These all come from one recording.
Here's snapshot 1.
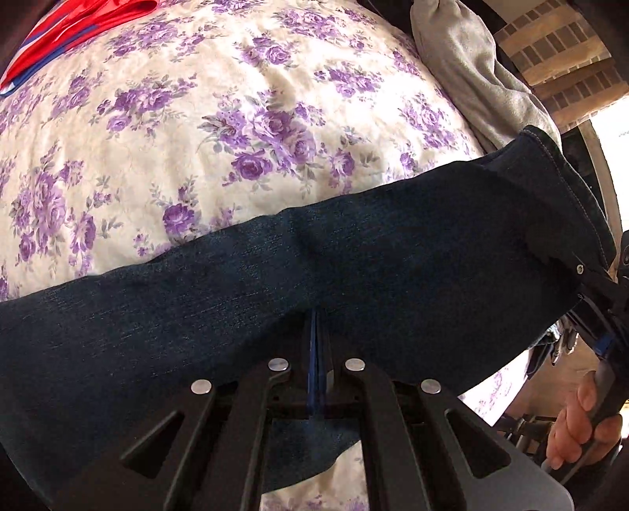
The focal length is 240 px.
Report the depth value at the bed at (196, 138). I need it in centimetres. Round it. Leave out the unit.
11
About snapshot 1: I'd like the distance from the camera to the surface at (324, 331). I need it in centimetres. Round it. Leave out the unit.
10
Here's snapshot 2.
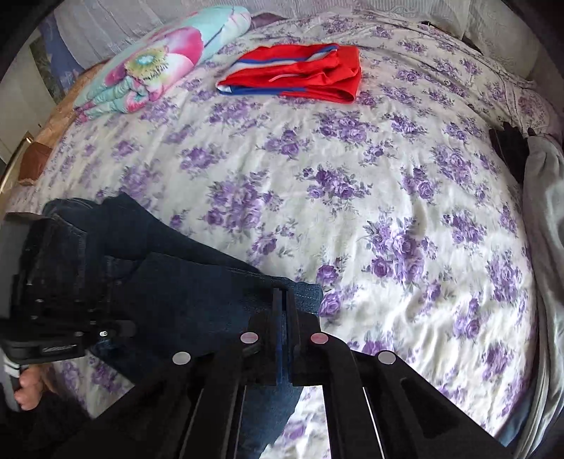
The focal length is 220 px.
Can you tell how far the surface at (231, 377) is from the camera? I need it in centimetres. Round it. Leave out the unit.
6
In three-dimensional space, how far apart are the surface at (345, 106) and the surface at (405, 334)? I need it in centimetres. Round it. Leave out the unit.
28
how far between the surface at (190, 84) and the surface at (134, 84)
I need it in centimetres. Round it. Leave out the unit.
12
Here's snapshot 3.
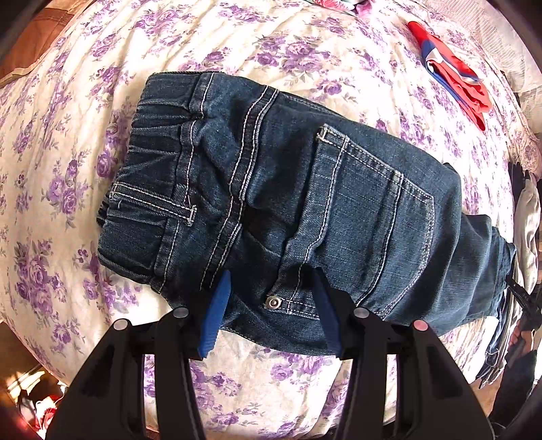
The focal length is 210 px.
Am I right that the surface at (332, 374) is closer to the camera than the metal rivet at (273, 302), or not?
no
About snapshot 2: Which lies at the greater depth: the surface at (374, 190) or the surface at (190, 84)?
surface at (190, 84)
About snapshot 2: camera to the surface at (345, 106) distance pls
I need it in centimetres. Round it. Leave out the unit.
25
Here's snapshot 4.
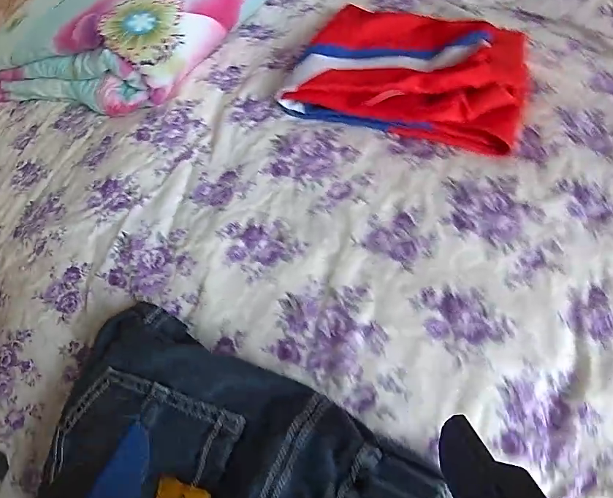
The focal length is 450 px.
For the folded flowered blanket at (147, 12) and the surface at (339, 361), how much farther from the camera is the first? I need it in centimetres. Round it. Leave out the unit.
12
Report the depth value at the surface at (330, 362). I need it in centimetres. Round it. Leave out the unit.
29
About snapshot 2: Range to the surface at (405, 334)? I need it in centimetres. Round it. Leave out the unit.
15
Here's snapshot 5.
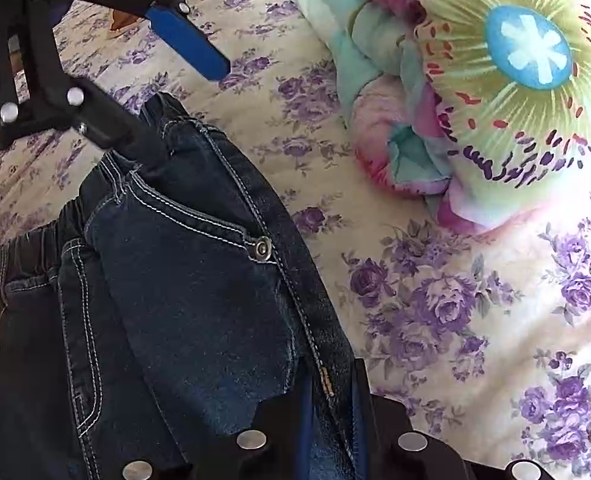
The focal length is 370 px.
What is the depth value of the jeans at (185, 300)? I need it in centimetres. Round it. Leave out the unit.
16
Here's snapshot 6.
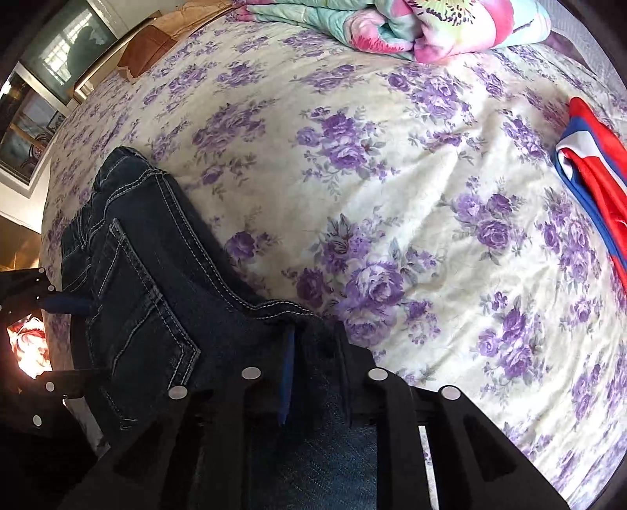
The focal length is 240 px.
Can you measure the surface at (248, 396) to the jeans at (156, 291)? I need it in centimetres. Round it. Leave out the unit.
9
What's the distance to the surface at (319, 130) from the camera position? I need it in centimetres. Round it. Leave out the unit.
13
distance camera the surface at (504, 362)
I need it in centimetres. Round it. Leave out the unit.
9
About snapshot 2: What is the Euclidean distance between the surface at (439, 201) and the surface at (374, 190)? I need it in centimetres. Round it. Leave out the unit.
8
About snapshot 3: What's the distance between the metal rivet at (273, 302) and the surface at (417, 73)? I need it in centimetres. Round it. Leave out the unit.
36
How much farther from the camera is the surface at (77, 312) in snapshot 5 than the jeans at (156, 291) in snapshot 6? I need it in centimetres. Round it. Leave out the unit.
8
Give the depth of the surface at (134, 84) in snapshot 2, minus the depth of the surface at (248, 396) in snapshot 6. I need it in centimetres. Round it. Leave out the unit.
18
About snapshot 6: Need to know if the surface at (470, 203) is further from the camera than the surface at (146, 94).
no
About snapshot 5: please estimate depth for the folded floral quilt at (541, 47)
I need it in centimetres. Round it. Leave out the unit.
10
